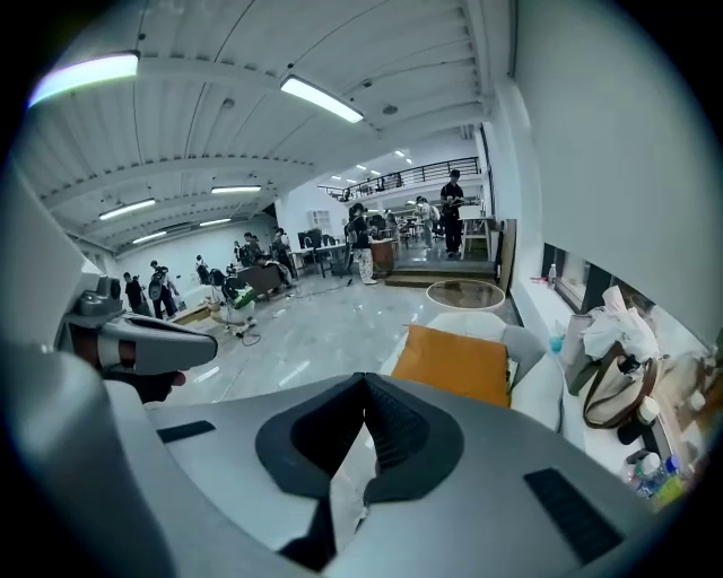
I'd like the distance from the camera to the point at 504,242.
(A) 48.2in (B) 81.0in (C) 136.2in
B
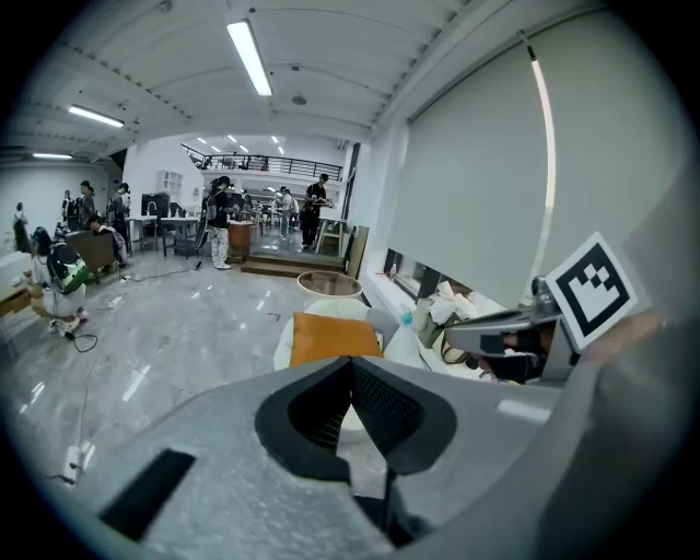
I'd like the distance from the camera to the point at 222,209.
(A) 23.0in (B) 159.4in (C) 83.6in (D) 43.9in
C
